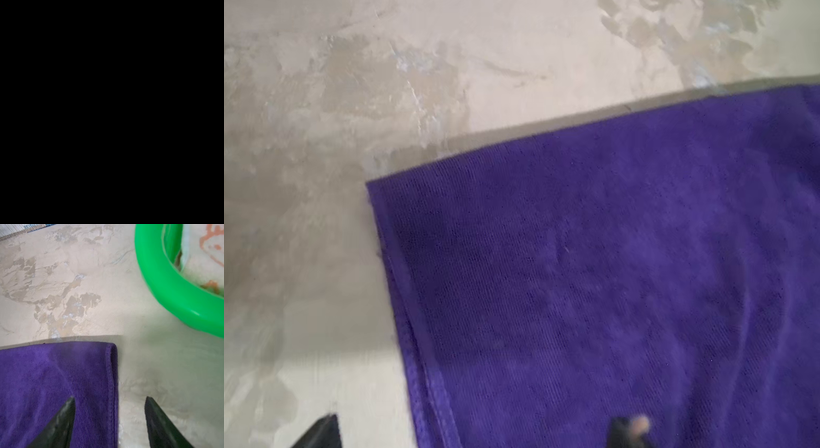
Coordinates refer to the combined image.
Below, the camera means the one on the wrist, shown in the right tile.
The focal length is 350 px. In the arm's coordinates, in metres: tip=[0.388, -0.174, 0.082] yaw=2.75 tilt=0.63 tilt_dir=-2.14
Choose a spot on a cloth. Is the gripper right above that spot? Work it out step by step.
Cloth: at (699, 304)
Spot straight below the gripper: (452, 346)
Error right in the image: about 0.122 m
Error up in the image: about 0.014 m
Image right, in the arm's axes = (cos(yaw), sin(yaw)) = (cos(2.75), sin(2.75)) = (-0.924, 0.382)
Image up, in the arm's axes = (-sin(yaw), cos(yaw)) = (-0.382, -0.924)
Move = error right * image right + error up * image up = 0.122 * (-0.924, 0.382) + 0.014 * (-0.382, -0.924) = (-0.118, 0.034) m
Goal = tip + move = (0.388, -0.174) + (-0.118, 0.034) = (0.270, -0.140) m
Distance to move = sqrt((-0.118)^2 + 0.034^2) = 0.123 m
Lined up (within 0.02 m)? 0.123 >= 0.02, so no
